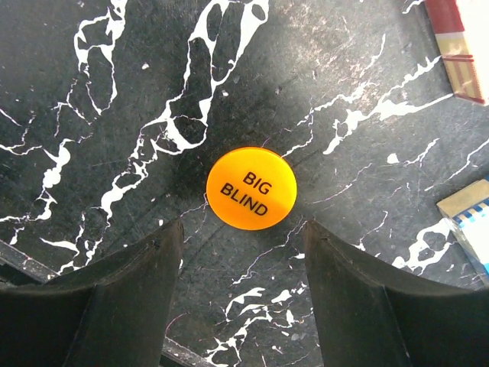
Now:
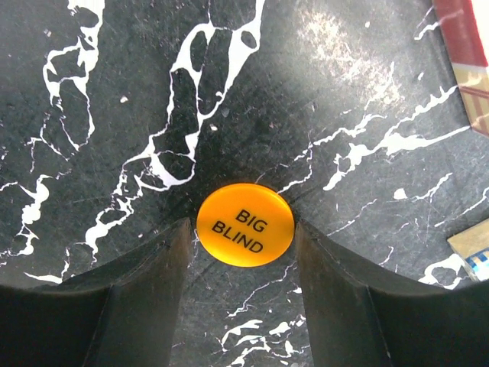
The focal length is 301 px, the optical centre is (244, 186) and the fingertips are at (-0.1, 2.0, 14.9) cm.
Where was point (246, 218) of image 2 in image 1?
[253, 180]
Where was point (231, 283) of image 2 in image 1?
[236, 248]
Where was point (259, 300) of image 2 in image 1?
[262, 267]
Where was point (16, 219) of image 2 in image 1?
[37, 183]
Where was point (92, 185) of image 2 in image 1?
[110, 149]
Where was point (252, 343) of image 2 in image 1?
[255, 313]
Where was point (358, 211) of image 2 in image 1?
[355, 175]
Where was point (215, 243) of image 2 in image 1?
[223, 206]
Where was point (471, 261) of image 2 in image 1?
[457, 218]
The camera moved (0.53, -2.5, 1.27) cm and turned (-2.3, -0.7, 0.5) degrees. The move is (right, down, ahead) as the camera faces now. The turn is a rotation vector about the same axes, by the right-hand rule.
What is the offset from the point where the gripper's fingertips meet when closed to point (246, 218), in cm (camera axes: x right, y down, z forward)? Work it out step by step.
Match in image 1: (253, 180)
Lens distortion: small
With the camera's turn undone = (253, 180) rotated by (2.3, 0.7, -0.5) degrees = (257, 168)
Disparity in y = 168 - 218 = -50 px
Pixels from centre = 168 - 186 = -18 px
Depth = (focal length * move down - pixels from centre * move ahead) / disparity = (301 * (-2.5) - (-18) * 1.27) / (-50) = (-752.5 - (-22.86)) / (-50) = -729.64 / (-50) = 14.6 cm
Right of the camera = (x - centre x) * depth / focal length = (246 - 244) * 14.6 / 301 = 0.1 cm
Down from the camera = (y - centre y) * depth / focal length = (218 - 186) * 14.6 / 301 = 1.6 cm
From the fingertips = (right, down, depth) - fingertips = (0.1, 1.6, 14.6) - (-0.1, 2.0, 14.9) = (0.2, -0.4, -0.3) cm
Between the fingers? yes
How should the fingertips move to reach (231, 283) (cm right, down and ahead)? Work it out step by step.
Match in image 1: (236, 248)
Lens distortion: small
With the camera's turn undone = (236, 248) rotated by (2.3, 0.7, -0.5) degrees = (240, 236)
Disparity in y = 236 - 283 = -47 px
Pixels from centre = 236 - 186 = 50 px
Depth = (focal length * move down - pixels from centre * move ahead) / disparity = (301 * (-2.5) - 50 * 1.27) / (-47) = (-752.5 - 63.5) / (-47) = -816 / (-47) = 17.4 cm
Right of the camera = (x - centre x) * depth / focal length = (231 - 244) * 17.4 / 301 = -0.8 cm
Down from the camera = (y - centre y) * depth / focal length = (283 - 186) * 17.4 / 301 = 5.6 cm
From the fingertips = (right, down, depth) - fingertips = (-0.8, 5.6, 17.4) - (-0.1, 2.0, 14.9) = (-0.7, 3.6, 2.5) cm
Between the fingers? no
